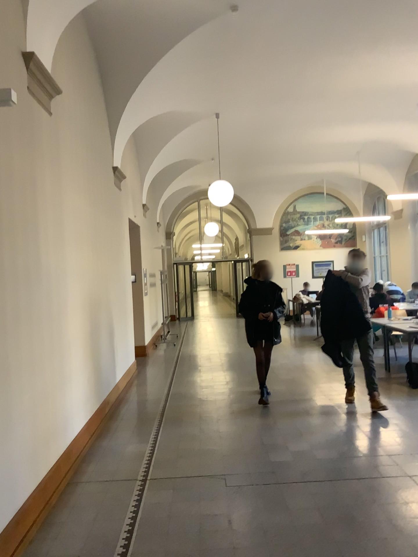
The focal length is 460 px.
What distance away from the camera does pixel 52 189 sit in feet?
12.3

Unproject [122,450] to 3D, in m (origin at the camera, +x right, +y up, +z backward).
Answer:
(-0.79, -1.64, -4.27)

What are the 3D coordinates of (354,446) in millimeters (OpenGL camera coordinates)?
(1306, -1545, -4121)

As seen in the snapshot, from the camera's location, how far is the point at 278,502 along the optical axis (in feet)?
10.5

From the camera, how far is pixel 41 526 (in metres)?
3.04

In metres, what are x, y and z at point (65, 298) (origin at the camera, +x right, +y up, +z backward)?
(-1.23, -0.22, -3.99)

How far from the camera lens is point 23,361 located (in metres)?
3.00

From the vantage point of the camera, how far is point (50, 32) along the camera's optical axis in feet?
11.8

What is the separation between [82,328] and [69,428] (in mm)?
988

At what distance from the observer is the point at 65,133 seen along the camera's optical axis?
430 cm

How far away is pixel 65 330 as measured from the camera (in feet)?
12.9

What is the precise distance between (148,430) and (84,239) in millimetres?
2084

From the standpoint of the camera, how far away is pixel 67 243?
4.12 meters

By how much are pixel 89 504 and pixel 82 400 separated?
136 cm

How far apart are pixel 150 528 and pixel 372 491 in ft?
5.18

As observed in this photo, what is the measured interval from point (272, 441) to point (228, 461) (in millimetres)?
587

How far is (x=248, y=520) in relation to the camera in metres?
2.99
